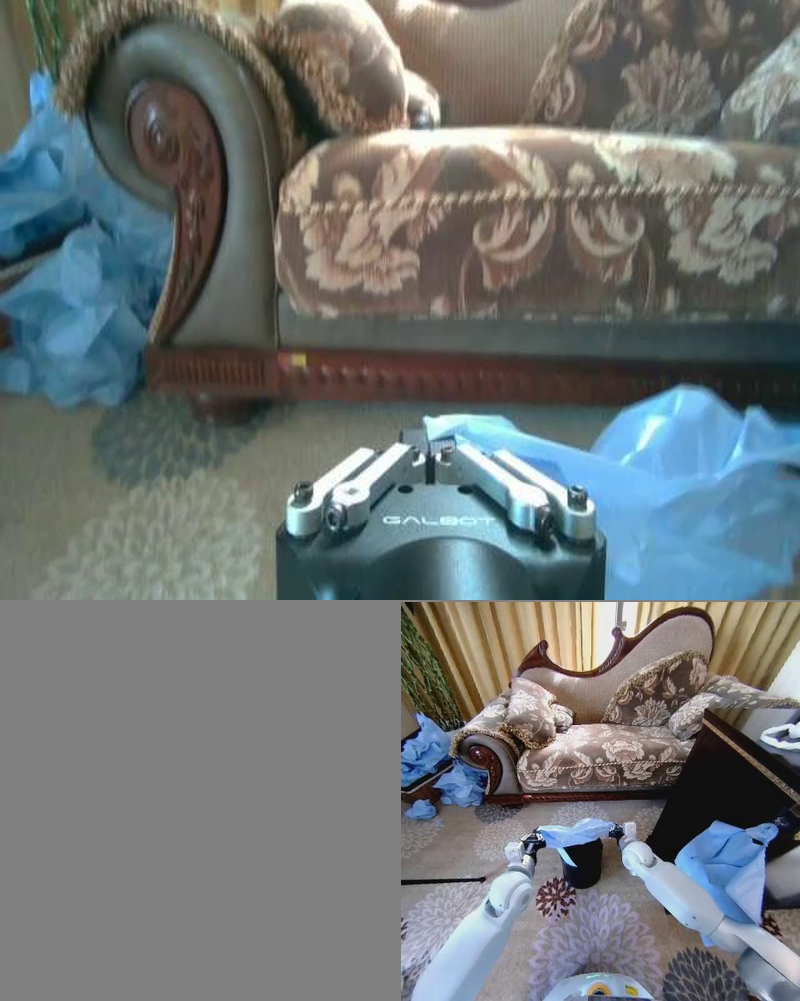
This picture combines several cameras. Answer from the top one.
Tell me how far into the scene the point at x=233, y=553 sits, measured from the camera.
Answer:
About 26.4 in
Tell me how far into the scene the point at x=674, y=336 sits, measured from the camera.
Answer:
About 32.2 in
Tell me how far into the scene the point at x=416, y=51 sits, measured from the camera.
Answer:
About 54.7 in
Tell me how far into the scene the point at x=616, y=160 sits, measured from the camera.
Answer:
About 27.0 in
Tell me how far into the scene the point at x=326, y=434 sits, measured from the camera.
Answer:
About 34.9 in
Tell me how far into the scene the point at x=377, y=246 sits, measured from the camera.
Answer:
About 26.1 in
